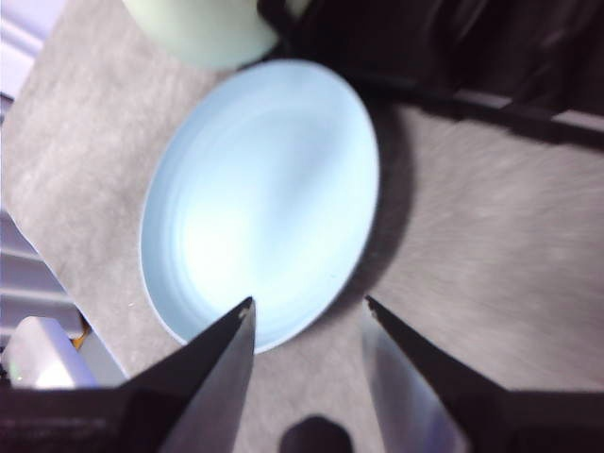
If I want the jaws centered on the pale green plate at pixel (203, 27) vertically in the wrist view, how far up or down do I go?
[a] 0.090 metres down
[b] 0.090 metres up

[b] 0.090 metres up

Is the pale green plate at pixel (203, 27) positioned to the left or right of the gripper in this frame?
[a] right
[b] left

[b] left

Tool tip moves 0.07 metres along its heading. Still short of the pale green plate at pixel (203, 27) afterwards?
[a] No
[b] Yes

[b] Yes

How far is the light blue plate at pixel (259, 199) laterally from where the fingertips are?
[a] 0.036 metres to the right
[b] 0.036 metres to the left

[b] 0.036 metres to the left

How far should the end effector advance along its axis to be level with the light blue plate at pixel (259, 199)?
[a] 0.177 metres
[b] 0.093 metres
[c] 0.049 metres
[d] 0.336 metres

[a] 0.177 metres

